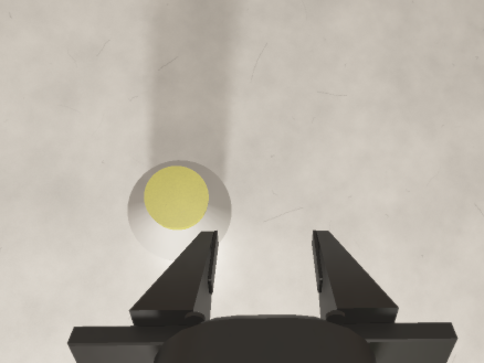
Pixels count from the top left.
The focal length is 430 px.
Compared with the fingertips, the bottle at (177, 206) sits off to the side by 42 mm left.
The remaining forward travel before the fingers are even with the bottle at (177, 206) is 45 mm.
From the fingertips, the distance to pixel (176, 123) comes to 255 mm.
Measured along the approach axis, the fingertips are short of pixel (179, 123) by 232 mm.
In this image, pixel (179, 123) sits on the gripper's left.
